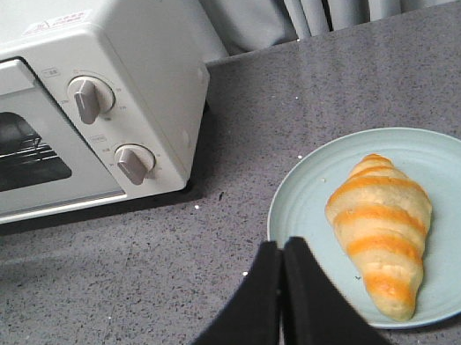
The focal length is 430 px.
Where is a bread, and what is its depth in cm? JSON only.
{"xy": [379, 211], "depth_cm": 32.9}
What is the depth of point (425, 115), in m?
0.464
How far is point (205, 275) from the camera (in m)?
0.384
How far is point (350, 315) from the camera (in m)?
0.077
